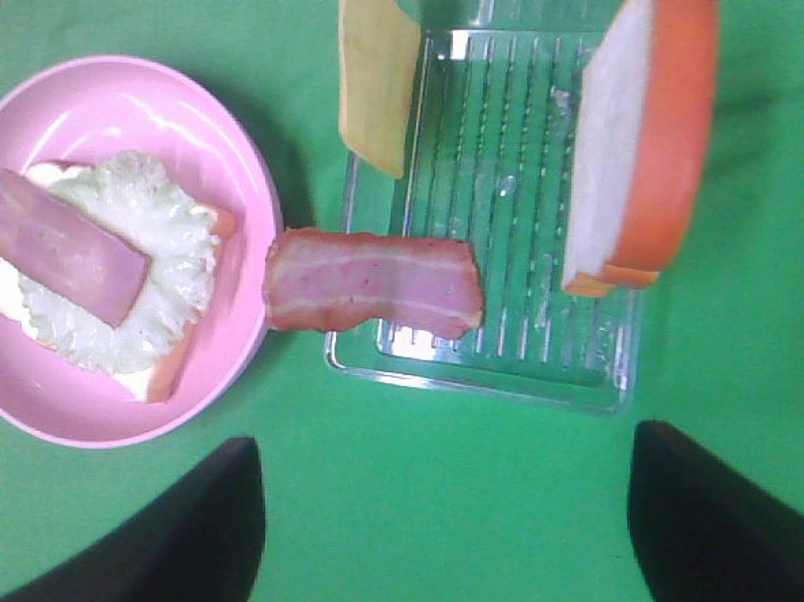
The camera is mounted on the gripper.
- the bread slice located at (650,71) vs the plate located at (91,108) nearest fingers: The bread slice.
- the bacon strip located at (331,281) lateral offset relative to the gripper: 0.042 m left.
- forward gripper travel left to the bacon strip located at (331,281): 0.178 m.
